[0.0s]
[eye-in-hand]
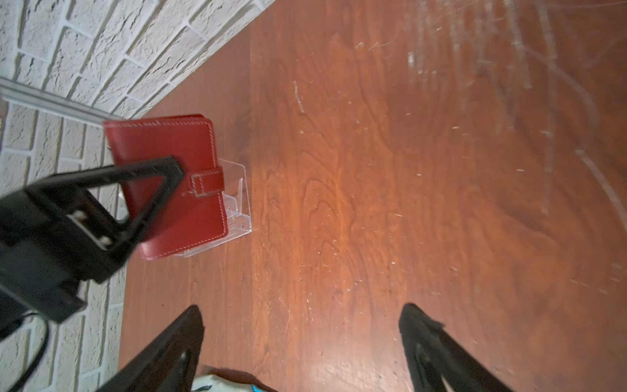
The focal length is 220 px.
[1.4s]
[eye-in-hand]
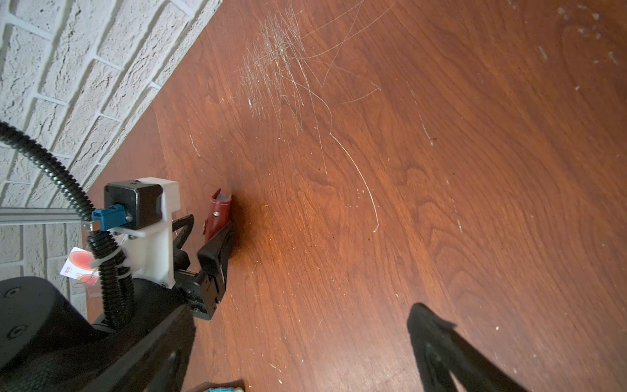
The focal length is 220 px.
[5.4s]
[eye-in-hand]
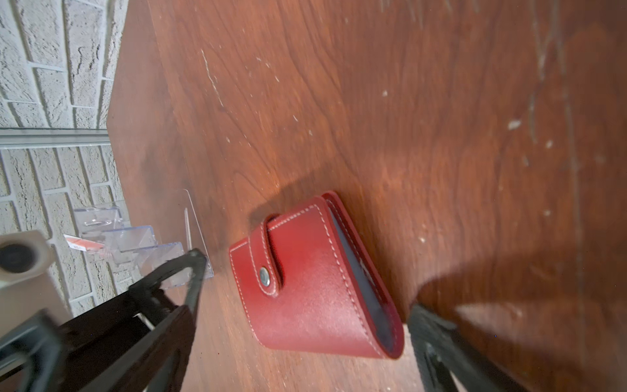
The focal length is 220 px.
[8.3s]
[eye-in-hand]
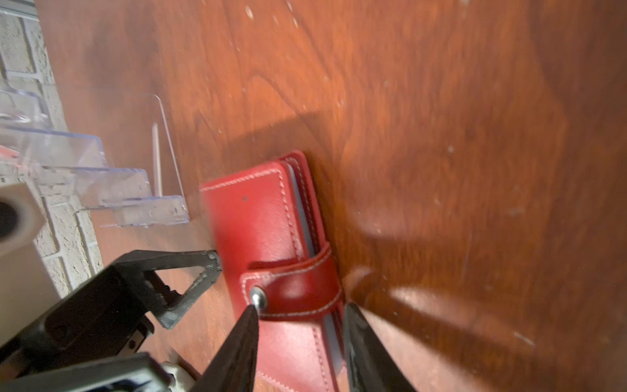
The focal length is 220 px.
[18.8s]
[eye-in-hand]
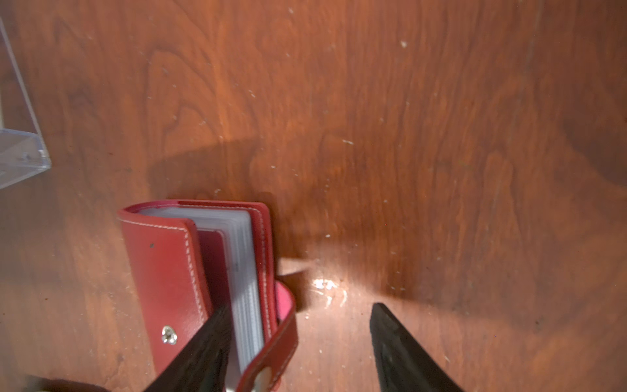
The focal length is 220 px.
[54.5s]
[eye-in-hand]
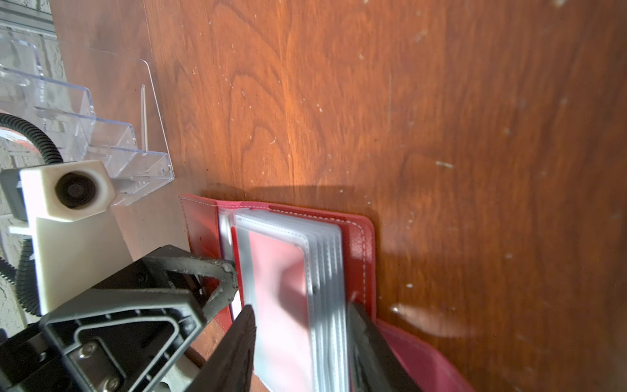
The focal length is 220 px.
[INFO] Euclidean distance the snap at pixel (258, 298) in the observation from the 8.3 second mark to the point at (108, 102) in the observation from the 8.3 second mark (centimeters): 31.0
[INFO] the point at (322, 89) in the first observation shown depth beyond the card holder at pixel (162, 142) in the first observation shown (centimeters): 11.3
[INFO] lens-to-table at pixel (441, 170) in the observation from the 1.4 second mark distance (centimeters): 19.8
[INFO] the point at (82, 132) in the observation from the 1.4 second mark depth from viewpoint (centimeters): 52.6
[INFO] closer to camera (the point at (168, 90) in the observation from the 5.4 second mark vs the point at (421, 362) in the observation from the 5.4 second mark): point at (421, 362) in the observation from the 5.4 second mark
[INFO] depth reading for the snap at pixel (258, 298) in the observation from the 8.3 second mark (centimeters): 9.8
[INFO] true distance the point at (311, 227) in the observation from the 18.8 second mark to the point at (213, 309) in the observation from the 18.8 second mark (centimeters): 5.5
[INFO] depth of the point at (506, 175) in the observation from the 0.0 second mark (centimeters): 17.2
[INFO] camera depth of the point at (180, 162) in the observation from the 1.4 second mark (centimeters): 42.6
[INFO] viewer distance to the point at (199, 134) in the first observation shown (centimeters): 19.0
